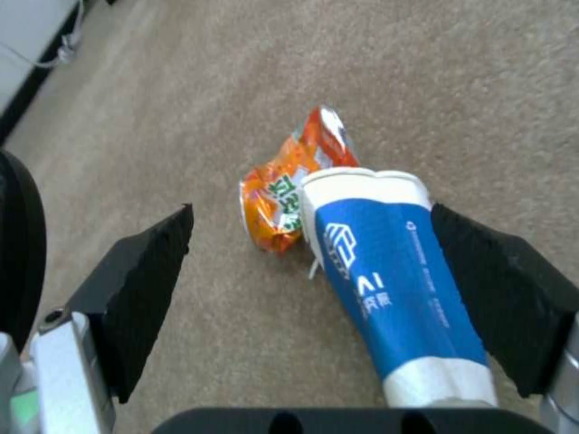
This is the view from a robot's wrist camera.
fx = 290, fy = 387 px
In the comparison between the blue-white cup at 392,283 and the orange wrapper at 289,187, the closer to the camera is the blue-white cup.
